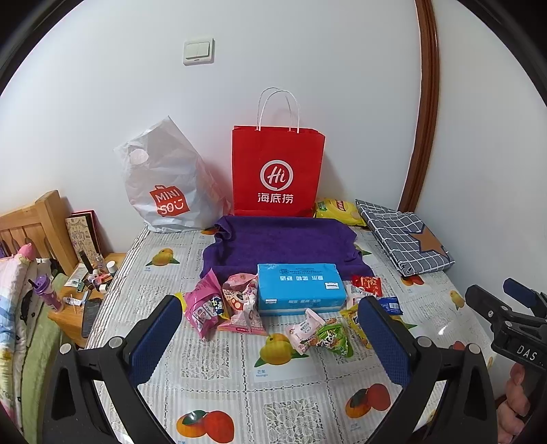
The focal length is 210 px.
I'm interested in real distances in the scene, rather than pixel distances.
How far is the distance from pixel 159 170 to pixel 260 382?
457 millimetres

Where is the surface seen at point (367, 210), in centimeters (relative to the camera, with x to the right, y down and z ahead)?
(30.7, -8.5, 61.6)

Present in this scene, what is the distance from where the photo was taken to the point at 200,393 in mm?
230

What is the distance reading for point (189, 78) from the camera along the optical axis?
1.433 ft

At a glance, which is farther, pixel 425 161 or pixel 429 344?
pixel 425 161

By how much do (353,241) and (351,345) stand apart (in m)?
0.31

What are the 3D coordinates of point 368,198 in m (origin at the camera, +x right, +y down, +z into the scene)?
(0.378, -0.149, 0.736)

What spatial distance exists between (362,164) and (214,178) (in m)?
0.50

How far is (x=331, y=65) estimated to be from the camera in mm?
457

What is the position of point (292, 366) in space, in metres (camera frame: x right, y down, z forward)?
(0.034, 0.198, 0.279)

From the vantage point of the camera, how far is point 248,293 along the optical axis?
0.31m

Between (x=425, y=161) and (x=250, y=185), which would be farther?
(x=425, y=161)

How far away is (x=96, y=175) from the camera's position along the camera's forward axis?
1.752ft

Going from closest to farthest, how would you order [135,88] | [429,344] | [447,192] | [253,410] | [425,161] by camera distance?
[429,344] < [253,410] < [135,88] < [447,192] < [425,161]

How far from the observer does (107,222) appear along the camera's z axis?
641 millimetres

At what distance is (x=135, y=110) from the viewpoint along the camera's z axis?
0.45 m

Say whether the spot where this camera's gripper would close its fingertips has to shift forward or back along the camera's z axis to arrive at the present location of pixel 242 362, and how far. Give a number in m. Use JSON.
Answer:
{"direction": "forward", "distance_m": 0.149}

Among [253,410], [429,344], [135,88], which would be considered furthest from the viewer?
[135,88]

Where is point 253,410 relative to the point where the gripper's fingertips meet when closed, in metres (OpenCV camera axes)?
(-0.023, 0.206, 0.088)

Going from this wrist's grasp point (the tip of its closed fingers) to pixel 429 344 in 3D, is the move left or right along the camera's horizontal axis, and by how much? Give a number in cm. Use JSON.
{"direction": "right", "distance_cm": 6.5}

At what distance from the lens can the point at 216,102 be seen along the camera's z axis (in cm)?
49.5

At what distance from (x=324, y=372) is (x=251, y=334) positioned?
0.451 feet

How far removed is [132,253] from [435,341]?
0.74 m

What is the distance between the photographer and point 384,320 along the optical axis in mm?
81

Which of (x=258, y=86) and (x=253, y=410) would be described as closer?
(x=253, y=410)

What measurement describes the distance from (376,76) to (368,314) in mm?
750

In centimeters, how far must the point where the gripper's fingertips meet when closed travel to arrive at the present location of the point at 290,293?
21.8
